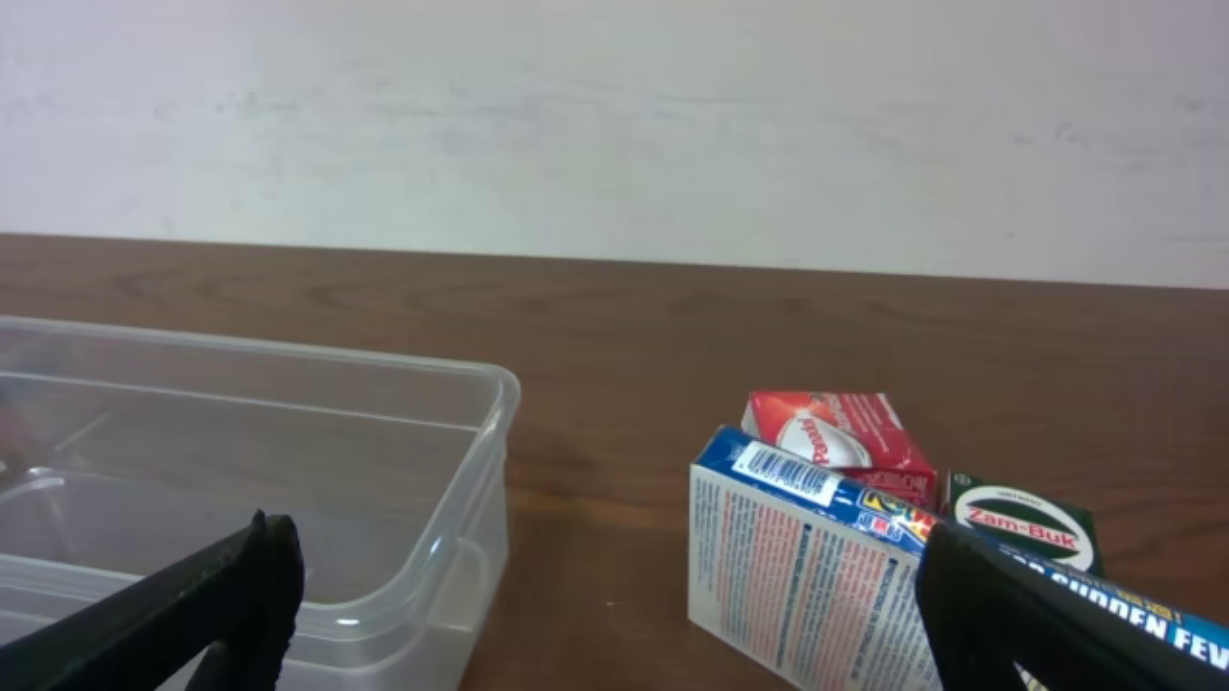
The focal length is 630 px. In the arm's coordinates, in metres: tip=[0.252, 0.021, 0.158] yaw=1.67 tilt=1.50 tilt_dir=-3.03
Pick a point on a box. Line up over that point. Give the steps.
Box: at (838, 428)
Where the gripper would land: below the picture
Error right in the picture ~ 0.115 m
Error up in the picture ~ 0.205 m
Picture right, in the arm's axes = (cos(yaw), sin(yaw)) = (cos(1.67), sin(1.67)) = (-0.099, 0.995)
Picture up, in the arm's axes = (-sin(yaw), cos(yaw)) = (-0.995, -0.099)
Move = error right * picture right + error up * picture up = 0.115 * (-0.099, 0.995) + 0.205 * (-0.995, -0.099) = (-0.215, 0.094) m
Target = tip + move = (0.252, 0.021) + (-0.215, 0.094) = (0.037, 0.115) m
Length of the move = sqrt((-0.215)**2 + 0.094**2) = 0.235 m
Lined up already (within 0.02 m)? 0.235 >= 0.02, so no
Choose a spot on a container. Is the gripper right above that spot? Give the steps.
Container: at (177, 430)
Where the gripper would land: below the picture
Error right in the picture ~ -0.219 m
Error up in the picture ~ 0.177 m
Picture right, in the arm's axes = (cos(yaw), sin(yaw)) = (cos(1.67), sin(1.67)) = (-0.099, 0.995)
Picture up, in the arm's axes = (-sin(yaw), cos(yaw)) = (-0.995, -0.099)
Move = error right * picture right + error up * picture up = -0.219 * (-0.099, 0.995) + 0.177 * (-0.995, -0.099) = (-0.154, -0.235) m
Target = tip + move = (0.252, 0.021) + (-0.154, -0.235) = (0.098, -0.214) m
Length of the move = sqrt((-0.154)**2 + (-0.235)**2) = 0.281 m
Lined up (within 0.02 m)? 0.281 >= 0.02, so no
